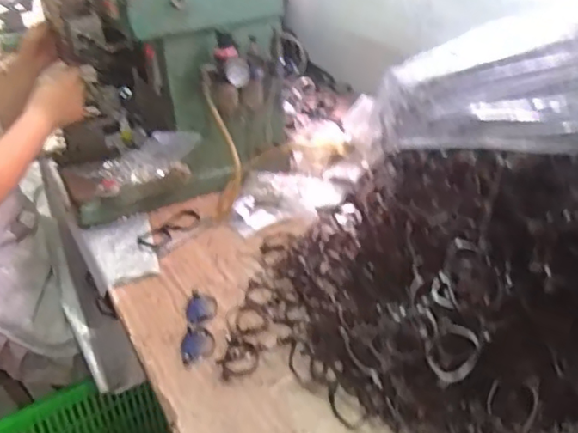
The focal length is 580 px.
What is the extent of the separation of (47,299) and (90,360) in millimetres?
184

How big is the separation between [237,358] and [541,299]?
409 millimetres

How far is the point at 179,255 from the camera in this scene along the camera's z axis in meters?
1.128

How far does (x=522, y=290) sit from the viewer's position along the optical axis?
684mm

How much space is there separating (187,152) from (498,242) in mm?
778

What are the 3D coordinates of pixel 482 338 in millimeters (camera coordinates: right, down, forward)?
(220, 139, 678)

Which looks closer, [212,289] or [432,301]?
[432,301]

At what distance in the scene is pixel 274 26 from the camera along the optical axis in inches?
48.87

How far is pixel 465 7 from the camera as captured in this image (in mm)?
1237

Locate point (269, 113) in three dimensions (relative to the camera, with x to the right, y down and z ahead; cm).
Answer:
(-4.5, -23.6, 133.8)

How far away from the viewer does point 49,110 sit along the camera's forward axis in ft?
3.946

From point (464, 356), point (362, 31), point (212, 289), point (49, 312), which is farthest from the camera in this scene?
point (362, 31)

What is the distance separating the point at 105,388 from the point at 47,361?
0.512 ft

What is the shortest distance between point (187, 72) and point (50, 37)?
1.396 ft

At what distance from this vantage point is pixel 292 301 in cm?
97.5

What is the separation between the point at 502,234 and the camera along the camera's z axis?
0.693 meters

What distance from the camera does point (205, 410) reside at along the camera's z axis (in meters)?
0.765

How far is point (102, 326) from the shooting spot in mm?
1403

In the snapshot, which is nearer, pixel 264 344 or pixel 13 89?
pixel 264 344

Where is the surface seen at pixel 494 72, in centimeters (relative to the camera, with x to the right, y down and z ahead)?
(26.5, -18.6, 76.7)

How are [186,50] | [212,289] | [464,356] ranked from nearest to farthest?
[464,356], [212,289], [186,50]

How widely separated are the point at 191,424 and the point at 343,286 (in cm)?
27.9

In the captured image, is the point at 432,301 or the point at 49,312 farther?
the point at 49,312
